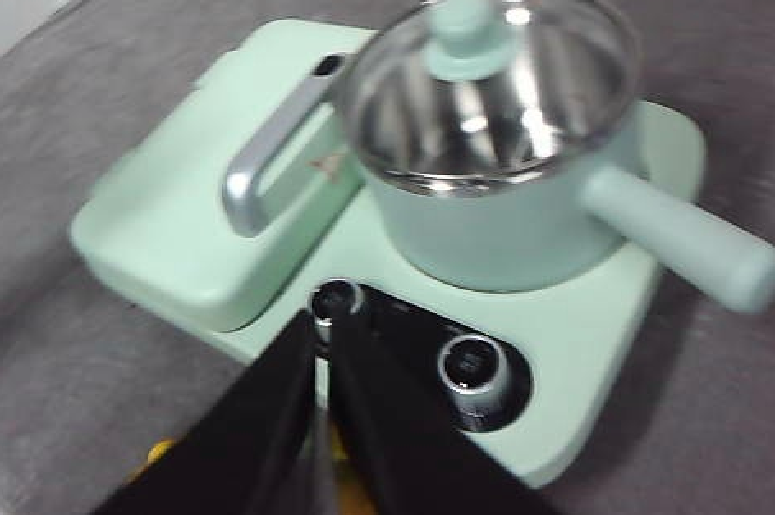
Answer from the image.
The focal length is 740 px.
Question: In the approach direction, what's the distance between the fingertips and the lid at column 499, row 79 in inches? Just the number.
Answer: 10.6

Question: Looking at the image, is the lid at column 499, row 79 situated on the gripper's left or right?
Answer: right

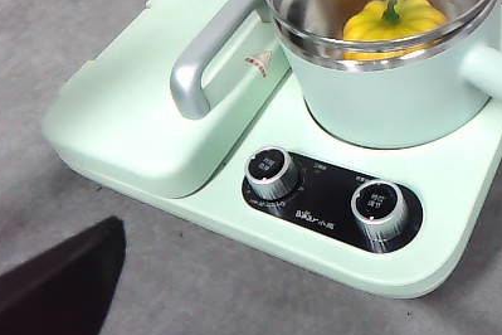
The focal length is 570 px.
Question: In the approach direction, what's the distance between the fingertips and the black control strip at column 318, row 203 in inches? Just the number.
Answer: 8.8

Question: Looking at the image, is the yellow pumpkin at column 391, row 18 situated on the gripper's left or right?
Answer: right

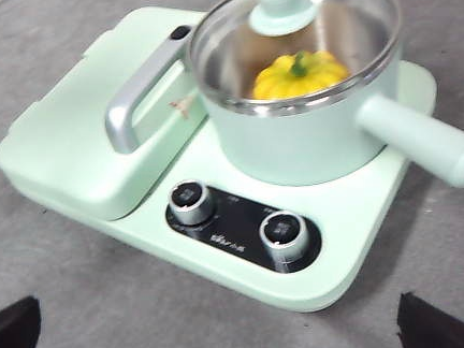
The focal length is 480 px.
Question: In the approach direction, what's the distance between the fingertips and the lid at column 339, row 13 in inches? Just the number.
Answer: 11.8

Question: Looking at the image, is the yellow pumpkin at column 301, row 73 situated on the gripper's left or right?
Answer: right

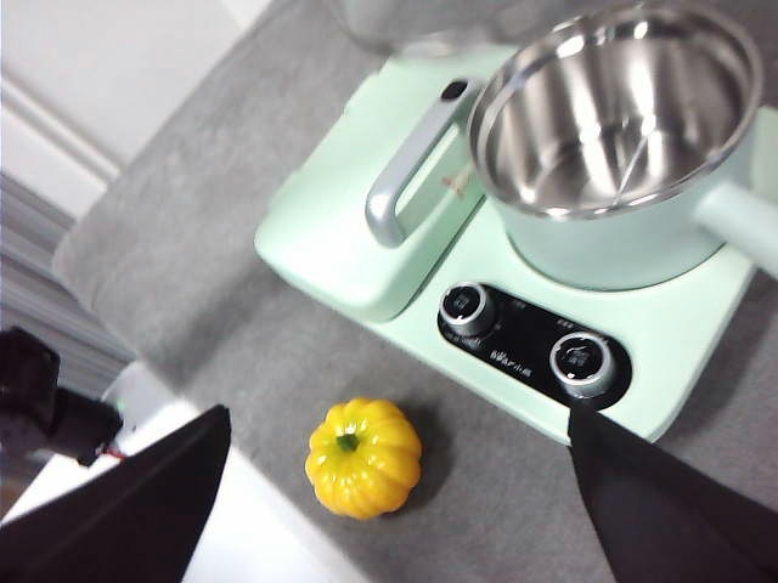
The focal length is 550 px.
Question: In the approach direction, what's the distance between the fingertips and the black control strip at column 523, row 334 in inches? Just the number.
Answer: 8.4

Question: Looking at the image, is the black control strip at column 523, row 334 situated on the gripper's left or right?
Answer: right

